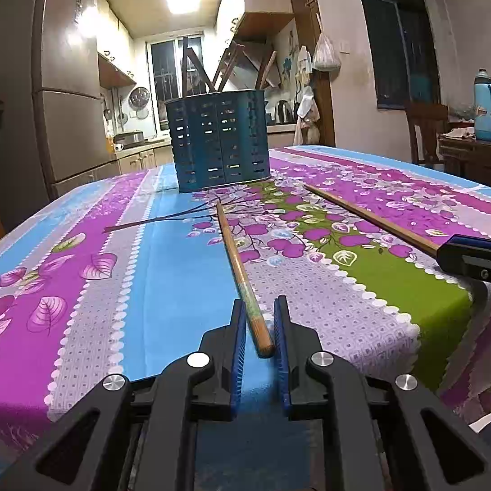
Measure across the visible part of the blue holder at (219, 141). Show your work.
Physical size ≈ 14.3 cm
Opposite edges: (171, 146), (266, 132)
Size in pixels = √((266 − 171)² + (146 − 132)²) = 96 px
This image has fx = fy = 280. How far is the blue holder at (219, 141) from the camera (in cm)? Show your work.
Depth = focal length × physical size / size in pixels = 280 × 14.3 / 96 = 41.7 cm
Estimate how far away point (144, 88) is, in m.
3.052
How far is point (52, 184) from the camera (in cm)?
76.6
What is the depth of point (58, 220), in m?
0.367
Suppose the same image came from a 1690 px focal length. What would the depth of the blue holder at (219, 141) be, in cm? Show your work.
Depth = focal length × physical size / size in pixels = 1690 × 14.3 / 96 = 251.7 cm
